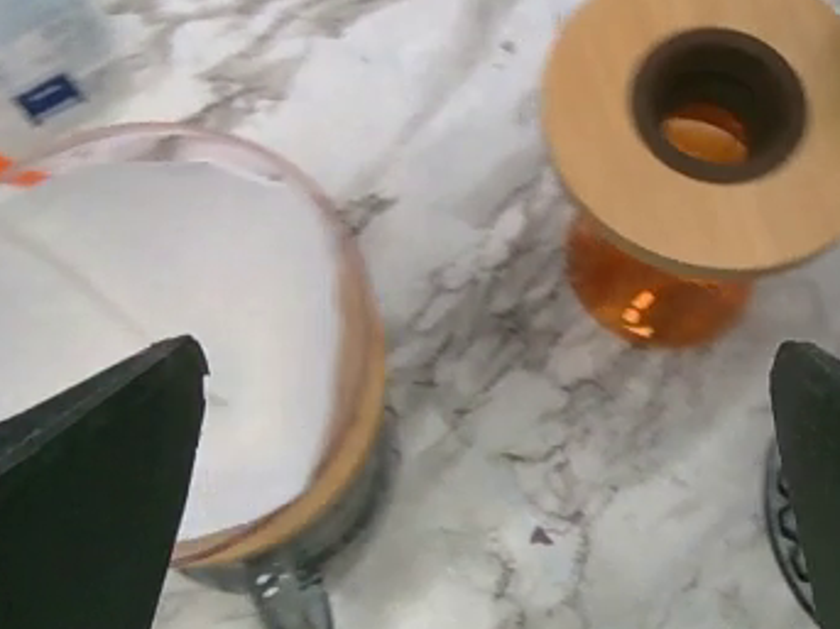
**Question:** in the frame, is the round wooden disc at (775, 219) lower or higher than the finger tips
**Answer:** higher

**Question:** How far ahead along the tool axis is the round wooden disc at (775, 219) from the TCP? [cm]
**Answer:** 12.2

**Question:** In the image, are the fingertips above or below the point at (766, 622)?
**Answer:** above

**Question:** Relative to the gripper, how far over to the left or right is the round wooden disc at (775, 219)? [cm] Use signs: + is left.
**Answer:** -8.5

